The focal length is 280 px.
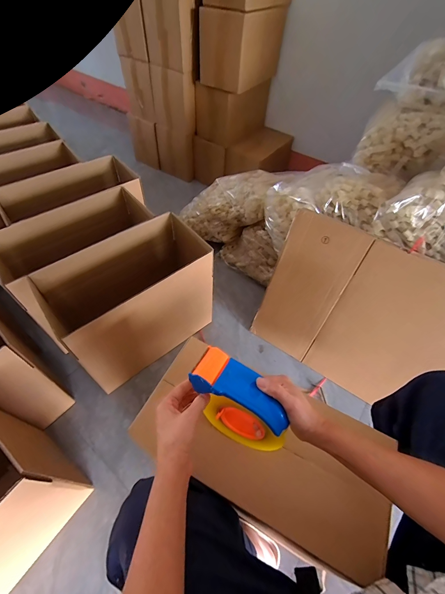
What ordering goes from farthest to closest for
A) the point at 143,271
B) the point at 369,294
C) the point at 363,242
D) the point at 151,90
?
the point at 151,90, the point at 143,271, the point at 369,294, the point at 363,242

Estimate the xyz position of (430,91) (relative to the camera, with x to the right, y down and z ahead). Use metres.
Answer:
(0.571, -0.564, 0.765)

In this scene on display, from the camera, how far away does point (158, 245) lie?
2.997 ft

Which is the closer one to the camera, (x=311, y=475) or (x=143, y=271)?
(x=311, y=475)

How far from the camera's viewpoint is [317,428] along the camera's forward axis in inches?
15.10

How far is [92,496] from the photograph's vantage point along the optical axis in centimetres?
69.7

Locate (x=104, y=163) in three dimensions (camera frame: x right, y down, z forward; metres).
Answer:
(-0.429, -0.484, 0.995)

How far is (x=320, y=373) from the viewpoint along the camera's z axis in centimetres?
91.7

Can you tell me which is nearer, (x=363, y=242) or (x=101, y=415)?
(x=363, y=242)

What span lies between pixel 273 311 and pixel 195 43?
3.663ft

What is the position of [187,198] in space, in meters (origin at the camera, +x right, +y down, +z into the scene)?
(-0.186, -0.526, 1.478)

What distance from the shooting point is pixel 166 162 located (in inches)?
61.32

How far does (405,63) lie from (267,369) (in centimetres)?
101.6

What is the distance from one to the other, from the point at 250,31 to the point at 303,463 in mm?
1361

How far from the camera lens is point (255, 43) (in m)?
1.064

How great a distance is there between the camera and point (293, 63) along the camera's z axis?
1.588 meters

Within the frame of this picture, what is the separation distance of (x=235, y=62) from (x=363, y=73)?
2.116ft

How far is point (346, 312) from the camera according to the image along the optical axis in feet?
2.667

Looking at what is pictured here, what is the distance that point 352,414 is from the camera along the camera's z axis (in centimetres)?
85.9

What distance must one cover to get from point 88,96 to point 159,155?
1109 mm

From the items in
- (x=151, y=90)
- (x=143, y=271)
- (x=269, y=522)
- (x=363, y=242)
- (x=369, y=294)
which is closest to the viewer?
(x=269, y=522)

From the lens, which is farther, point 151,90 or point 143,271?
point 151,90

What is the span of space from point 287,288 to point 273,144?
103.0cm
